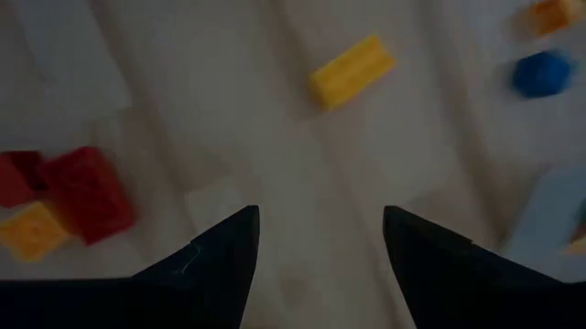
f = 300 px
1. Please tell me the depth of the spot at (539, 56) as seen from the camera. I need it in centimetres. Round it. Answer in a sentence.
The camera sees the spot at (539, 56) at a depth of 27 cm.
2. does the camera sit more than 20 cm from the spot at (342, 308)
Yes
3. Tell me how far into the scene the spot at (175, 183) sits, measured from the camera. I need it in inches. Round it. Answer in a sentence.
Measured from the camera, the spot at (175, 183) is 9 in away.
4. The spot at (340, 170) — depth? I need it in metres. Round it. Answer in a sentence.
Along the camera's viewing axis, the spot at (340, 170) is 0.26 m out.
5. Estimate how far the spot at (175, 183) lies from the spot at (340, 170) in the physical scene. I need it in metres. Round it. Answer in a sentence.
Taking depth into account, the spot at (340, 170) and the spot at (175, 183) are 0.14 m apart.
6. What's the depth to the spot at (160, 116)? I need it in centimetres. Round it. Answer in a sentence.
The estimated depth of the spot at (160, 116) from the camera is 23 cm.
